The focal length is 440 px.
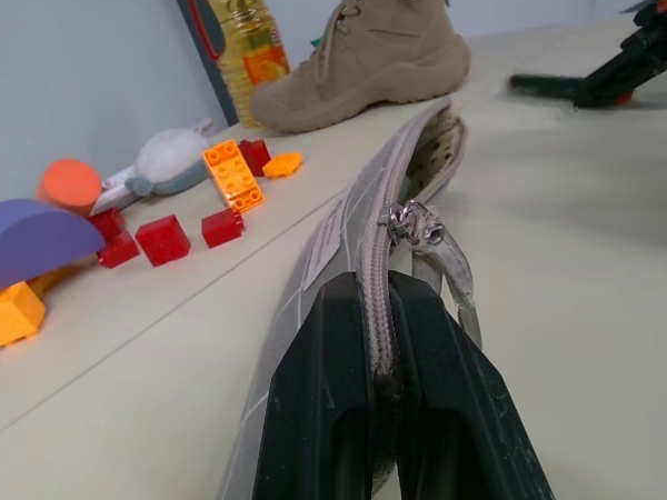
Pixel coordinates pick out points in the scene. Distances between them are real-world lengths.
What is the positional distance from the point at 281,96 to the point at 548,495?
0.528 m

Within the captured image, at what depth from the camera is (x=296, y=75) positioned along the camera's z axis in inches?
20.57

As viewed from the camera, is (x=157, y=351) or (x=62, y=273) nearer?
(x=157, y=351)

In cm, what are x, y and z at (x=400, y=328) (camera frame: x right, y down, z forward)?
(1.1, 1.3, 7.0)

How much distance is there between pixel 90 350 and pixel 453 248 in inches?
10.15

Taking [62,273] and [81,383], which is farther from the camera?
[62,273]

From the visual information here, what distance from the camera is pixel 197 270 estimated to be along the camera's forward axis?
12.72 inches

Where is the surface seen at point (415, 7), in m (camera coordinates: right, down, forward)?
(0.084, -0.251, 0.454)

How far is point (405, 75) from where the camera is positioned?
1.592ft

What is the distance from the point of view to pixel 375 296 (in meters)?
0.077

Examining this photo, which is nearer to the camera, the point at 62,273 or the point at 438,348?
the point at 438,348

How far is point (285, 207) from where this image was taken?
14.61 inches

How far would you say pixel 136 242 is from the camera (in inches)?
16.02

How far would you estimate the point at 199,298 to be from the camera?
288mm

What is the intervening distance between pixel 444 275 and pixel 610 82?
0.319 meters

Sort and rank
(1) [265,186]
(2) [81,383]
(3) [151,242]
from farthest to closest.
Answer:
(1) [265,186] → (3) [151,242] → (2) [81,383]

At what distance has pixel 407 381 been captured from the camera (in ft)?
0.211

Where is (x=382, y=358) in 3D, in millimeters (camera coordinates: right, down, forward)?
(8, 17, 69)

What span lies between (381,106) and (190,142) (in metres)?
0.228

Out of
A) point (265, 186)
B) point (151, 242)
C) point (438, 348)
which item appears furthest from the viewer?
point (265, 186)

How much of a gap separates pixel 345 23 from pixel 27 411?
0.446 m

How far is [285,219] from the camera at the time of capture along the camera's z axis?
0.352 metres

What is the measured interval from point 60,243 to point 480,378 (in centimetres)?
37.0
